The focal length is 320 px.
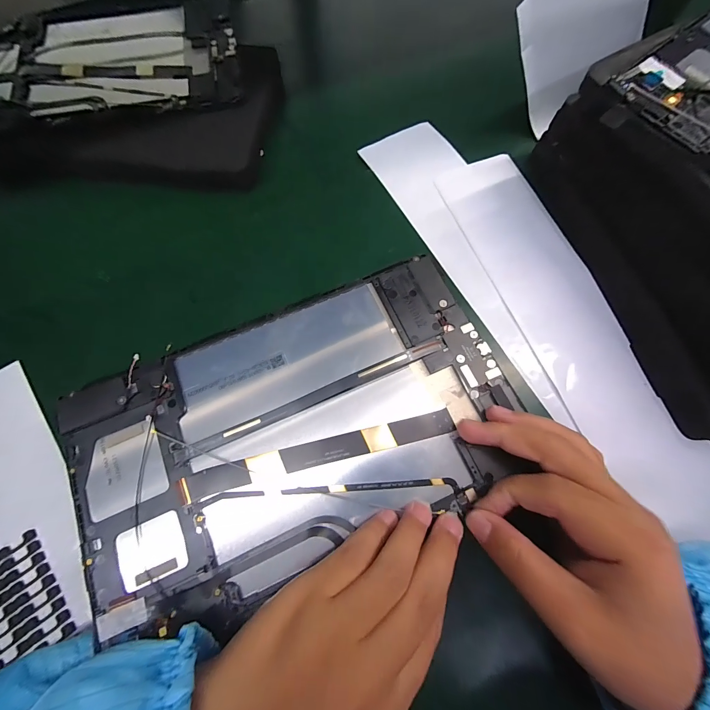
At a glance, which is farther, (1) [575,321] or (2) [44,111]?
(2) [44,111]

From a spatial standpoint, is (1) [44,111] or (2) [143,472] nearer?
(2) [143,472]

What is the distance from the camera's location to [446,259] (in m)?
0.242

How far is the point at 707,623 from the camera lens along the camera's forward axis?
0.404ft

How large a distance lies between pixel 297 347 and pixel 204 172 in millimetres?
188

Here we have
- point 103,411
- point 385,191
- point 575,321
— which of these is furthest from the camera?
point 385,191

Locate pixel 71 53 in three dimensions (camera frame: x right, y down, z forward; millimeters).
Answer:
(-256, -272, 289)

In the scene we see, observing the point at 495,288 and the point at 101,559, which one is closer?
the point at 101,559

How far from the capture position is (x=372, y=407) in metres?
0.183

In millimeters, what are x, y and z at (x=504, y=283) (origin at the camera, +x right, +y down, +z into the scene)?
(109, -52, 233)

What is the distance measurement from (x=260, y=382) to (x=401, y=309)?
9.7cm

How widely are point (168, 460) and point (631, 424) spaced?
282 millimetres

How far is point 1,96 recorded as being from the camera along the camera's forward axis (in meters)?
0.271

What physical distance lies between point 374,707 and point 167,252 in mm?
294

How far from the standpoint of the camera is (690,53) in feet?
0.565

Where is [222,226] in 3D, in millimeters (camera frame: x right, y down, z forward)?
(-109, -106, 264)

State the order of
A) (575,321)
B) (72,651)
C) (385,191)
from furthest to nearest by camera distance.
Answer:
1. (385,191)
2. (575,321)
3. (72,651)

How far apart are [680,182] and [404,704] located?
268 mm

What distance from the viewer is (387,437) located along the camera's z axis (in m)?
0.180

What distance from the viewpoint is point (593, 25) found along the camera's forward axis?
21.6 cm

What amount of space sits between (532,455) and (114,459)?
219 mm

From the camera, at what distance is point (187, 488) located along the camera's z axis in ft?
0.558

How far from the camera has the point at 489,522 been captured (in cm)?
15.0
